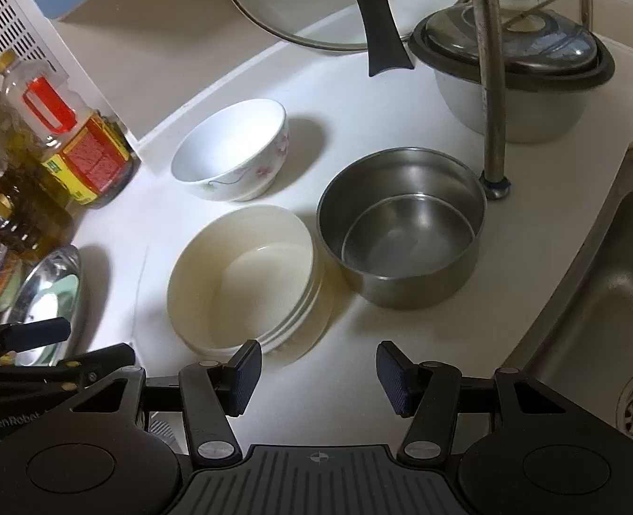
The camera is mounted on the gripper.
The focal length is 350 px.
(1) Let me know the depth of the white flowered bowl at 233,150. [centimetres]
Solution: about 36.6 cm
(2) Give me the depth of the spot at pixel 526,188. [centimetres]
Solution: about 25.0 cm
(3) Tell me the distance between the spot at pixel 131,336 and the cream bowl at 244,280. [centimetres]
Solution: about 13.2 cm
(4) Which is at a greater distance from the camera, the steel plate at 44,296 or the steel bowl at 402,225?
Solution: the steel plate
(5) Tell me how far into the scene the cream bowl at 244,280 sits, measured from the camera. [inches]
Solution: about 11.3 in
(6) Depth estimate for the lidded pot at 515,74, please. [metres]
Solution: about 0.201 m
